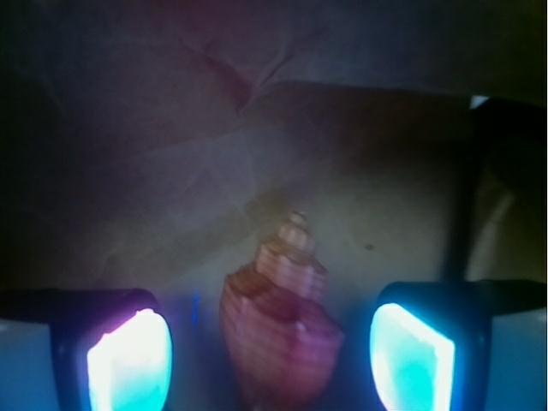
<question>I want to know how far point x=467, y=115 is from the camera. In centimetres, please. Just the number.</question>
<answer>9.7</answer>
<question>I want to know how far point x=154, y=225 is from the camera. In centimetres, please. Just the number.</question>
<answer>8.5</answer>
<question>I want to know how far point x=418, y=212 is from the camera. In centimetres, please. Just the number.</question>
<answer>9.7</answer>
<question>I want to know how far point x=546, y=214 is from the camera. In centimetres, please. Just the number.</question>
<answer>9.3</answer>
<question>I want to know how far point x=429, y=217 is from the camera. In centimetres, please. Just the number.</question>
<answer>9.7</answer>
